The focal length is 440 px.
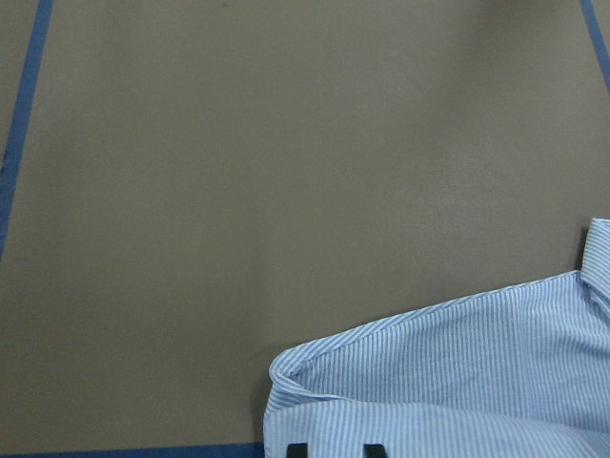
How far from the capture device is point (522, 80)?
1.012ft

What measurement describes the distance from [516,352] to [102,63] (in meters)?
0.300

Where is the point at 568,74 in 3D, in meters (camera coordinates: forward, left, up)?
(0.313, -0.187, 0.111)

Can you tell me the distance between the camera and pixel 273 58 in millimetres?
296

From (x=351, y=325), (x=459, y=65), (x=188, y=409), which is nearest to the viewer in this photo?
(x=188, y=409)

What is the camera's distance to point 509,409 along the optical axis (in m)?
0.226

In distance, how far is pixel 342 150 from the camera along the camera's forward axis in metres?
0.277

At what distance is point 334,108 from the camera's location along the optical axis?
0.287m

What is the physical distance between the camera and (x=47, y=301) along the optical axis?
230 millimetres

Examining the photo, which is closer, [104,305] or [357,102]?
[104,305]

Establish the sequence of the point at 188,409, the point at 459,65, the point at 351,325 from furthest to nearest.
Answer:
the point at 459,65, the point at 351,325, the point at 188,409

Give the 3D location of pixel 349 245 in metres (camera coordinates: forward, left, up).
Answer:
(0.256, -0.025, -0.008)

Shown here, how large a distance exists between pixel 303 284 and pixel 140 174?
0.115m

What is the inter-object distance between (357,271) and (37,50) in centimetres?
24.6

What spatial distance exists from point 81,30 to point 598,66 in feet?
1.181

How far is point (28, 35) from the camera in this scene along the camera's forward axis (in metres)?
0.285

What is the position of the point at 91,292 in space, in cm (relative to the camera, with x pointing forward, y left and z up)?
(23.3, 11.3, -3.2)

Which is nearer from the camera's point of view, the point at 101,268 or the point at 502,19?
the point at 101,268

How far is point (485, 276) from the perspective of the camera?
257 millimetres

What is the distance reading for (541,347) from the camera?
0.241 m

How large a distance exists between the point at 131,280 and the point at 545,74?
305mm

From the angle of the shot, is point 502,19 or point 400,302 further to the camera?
point 502,19

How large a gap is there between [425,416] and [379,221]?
0.356ft
